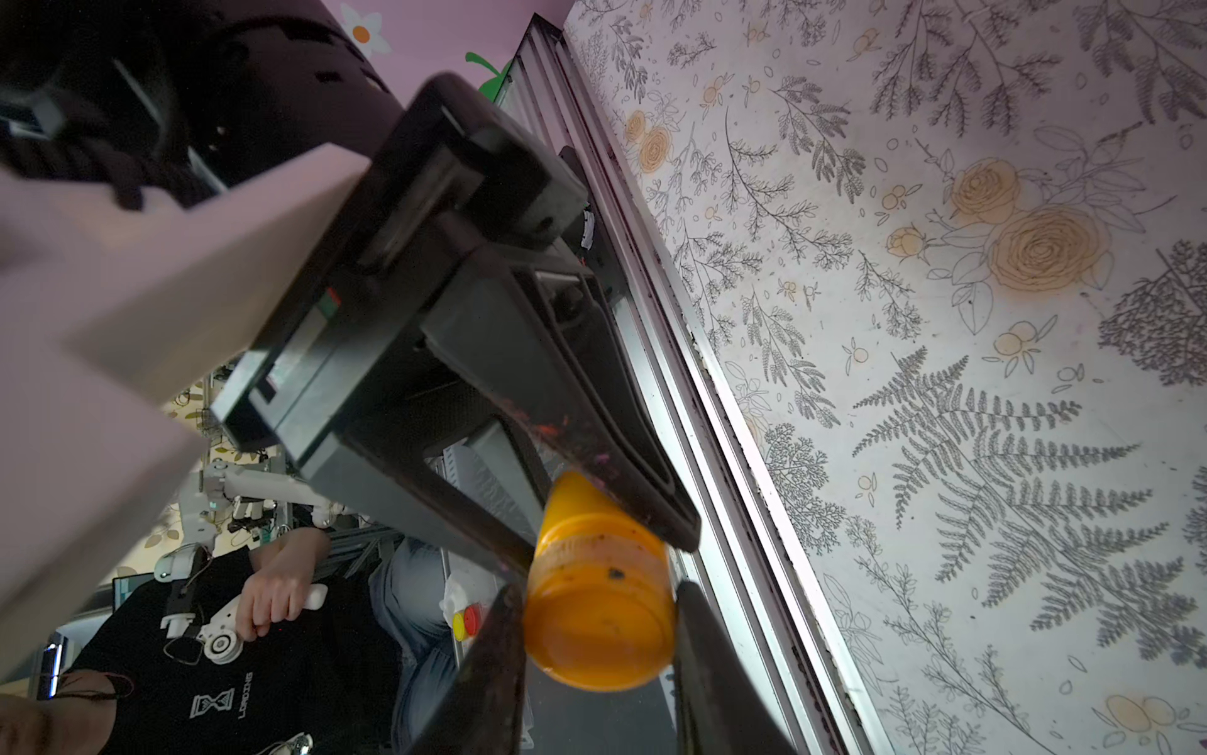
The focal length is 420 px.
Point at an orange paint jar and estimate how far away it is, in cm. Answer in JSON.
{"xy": [601, 601], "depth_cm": 8.0}
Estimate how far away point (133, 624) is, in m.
0.660
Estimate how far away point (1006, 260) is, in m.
0.216
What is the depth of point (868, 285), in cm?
26.3
